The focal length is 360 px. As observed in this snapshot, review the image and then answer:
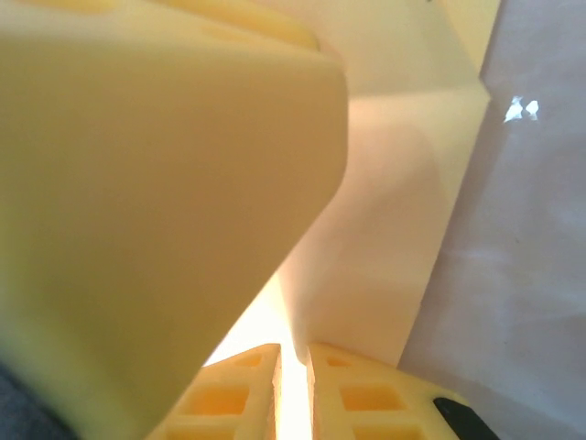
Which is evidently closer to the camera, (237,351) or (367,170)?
(367,170)

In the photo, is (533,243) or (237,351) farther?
(237,351)

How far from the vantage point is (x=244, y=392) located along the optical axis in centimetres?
6.9

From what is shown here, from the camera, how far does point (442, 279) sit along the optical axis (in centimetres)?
7.1

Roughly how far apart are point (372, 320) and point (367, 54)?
0.057m

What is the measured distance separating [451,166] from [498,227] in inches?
0.52

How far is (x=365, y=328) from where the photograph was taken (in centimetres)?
8.6

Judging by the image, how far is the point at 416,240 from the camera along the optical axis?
0.072 m

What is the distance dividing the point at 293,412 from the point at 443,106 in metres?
0.099

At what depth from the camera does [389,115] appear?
0.068 metres

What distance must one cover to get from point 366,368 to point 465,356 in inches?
0.79

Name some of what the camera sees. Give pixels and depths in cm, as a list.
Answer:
- paper (385, 230): 7.5 cm

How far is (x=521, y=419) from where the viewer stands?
0.225ft

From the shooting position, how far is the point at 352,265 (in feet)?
0.273

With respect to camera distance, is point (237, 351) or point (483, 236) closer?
point (483, 236)

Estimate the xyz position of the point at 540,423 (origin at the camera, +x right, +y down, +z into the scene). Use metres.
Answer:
(0.046, 0.037, 0.067)

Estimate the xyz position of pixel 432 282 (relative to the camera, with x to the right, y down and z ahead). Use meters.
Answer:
(0.028, 0.012, 0.072)

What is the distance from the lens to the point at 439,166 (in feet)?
0.212
